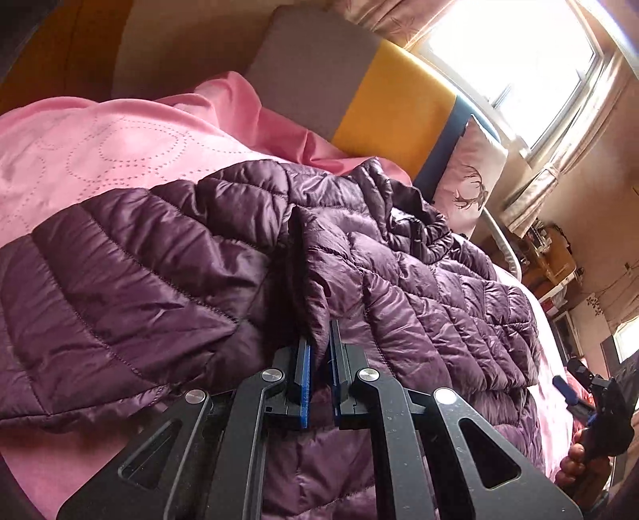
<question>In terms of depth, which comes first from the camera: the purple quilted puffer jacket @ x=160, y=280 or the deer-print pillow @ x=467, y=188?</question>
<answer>the purple quilted puffer jacket</answer>
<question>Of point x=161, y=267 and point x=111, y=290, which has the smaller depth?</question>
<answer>point x=111, y=290</answer>
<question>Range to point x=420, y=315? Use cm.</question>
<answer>about 15.0 centimetres</answer>
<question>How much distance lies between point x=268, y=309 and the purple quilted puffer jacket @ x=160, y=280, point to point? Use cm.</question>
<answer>about 6.8 centimetres</answer>
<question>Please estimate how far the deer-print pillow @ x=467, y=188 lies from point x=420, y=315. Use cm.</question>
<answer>about 94.2 centimetres</answer>
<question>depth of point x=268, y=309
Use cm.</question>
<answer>about 13.8 centimetres</answer>
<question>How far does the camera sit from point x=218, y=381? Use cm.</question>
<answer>about 10.7 centimetres</answer>
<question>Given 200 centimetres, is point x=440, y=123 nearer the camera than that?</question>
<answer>yes</answer>
